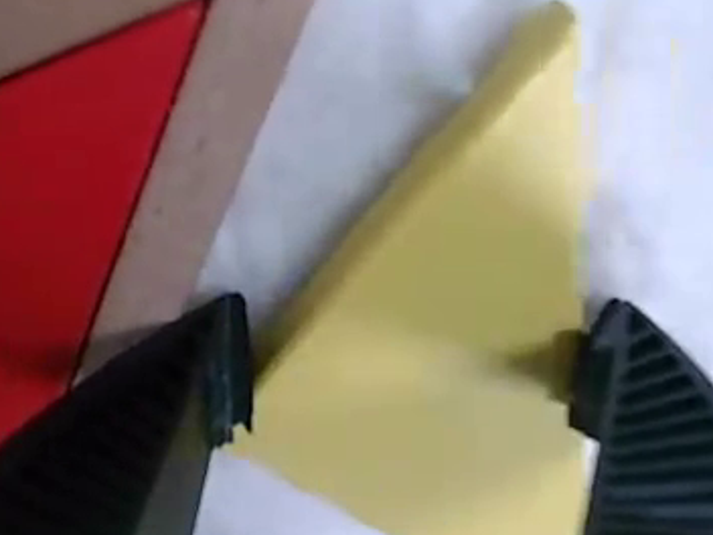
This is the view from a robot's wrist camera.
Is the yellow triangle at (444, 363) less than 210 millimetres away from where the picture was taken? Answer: Yep.
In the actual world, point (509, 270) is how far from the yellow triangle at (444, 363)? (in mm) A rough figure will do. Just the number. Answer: 16
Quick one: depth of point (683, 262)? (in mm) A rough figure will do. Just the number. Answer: 119
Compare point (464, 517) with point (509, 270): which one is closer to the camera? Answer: point (509, 270)
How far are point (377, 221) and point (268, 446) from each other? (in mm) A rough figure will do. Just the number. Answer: 36
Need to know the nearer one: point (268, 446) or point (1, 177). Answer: point (1, 177)
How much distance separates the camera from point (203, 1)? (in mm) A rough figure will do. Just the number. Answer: 92
